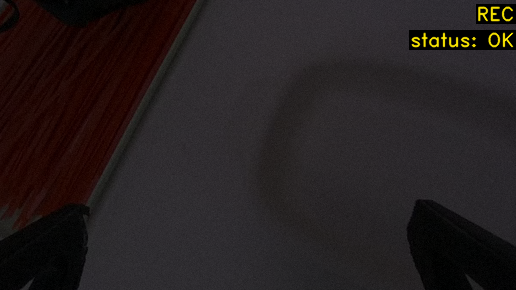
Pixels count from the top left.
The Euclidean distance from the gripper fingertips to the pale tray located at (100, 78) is 28 centimeters.
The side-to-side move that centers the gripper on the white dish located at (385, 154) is 10 centimeters to the right.
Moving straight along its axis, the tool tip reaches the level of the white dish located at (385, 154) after 14 centimeters.
